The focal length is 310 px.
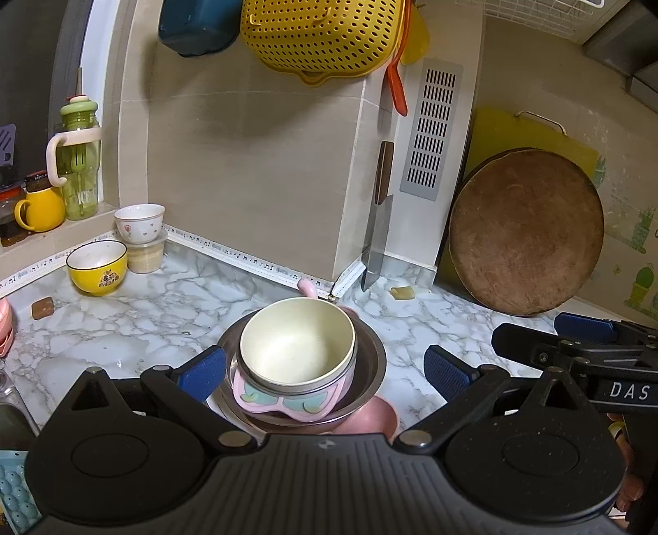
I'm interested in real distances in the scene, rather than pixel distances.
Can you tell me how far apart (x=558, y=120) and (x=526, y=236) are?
33.0cm

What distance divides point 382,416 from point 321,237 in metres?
0.280

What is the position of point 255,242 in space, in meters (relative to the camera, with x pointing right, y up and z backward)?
(-0.124, 0.055, -0.533)

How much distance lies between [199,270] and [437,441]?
0.617 m

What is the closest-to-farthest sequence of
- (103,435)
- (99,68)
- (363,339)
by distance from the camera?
(103,435) → (363,339) → (99,68)

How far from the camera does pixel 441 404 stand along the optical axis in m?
0.387

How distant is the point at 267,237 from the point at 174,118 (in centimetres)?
32.0

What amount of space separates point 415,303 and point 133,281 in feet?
1.933

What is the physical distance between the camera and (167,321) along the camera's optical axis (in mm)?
458

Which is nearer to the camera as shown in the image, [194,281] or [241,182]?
[241,182]

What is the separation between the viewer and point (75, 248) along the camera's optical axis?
0.474 m

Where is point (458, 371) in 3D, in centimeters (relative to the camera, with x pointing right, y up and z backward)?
(5.1, -3.8, -10.7)

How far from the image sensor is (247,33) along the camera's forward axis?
0.301 m

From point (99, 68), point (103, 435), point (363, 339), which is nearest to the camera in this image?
point (103, 435)

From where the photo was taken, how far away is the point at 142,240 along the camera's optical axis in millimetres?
530

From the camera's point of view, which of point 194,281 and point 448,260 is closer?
point 194,281

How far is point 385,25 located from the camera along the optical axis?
0.281 metres

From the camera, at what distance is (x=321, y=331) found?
0.336 metres

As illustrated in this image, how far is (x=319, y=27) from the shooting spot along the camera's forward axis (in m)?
0.265

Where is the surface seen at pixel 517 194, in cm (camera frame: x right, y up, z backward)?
(38.3, 15.7, -51.8)

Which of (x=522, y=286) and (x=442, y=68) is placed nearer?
(x=442, y=68)

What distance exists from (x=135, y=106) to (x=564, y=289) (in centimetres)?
104.0

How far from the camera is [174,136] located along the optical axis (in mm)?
522
